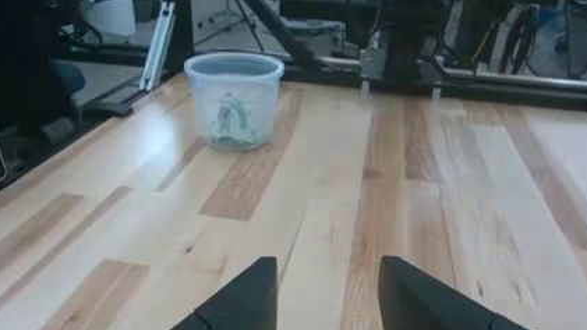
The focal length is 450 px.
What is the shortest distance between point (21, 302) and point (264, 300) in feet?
0.874

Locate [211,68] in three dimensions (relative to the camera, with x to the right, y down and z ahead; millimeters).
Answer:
(-91, -105, 506)

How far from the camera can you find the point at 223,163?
1.521 ft

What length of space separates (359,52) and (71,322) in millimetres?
609

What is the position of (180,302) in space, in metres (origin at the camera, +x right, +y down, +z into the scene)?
(-0.073, 0.089, 0.285)

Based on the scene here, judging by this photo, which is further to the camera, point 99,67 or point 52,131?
point 99,67

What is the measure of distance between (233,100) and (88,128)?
196 mm

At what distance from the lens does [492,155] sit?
1.696 ft

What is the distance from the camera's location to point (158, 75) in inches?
27.10

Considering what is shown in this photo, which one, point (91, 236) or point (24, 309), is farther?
point (91, 236)

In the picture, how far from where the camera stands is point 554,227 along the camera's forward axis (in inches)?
15.20

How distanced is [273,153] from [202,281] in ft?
0.692

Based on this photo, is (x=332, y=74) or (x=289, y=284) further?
(x=332, y=74)

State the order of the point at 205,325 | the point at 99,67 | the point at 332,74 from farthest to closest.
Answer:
the point at 99,67, the point at 332,74, the point at 205,325

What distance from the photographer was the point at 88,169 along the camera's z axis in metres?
0.442

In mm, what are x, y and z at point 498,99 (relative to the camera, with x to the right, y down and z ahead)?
(309, -98, 692)

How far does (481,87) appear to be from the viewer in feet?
2.288

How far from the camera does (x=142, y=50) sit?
80.4 cm

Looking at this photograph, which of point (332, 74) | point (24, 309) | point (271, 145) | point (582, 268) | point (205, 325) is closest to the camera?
point (205, 325)

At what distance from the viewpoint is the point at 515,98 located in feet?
2.258

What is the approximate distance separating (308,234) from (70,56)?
657 mm

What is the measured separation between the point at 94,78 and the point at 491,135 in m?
0.614

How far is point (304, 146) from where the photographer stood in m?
0.512
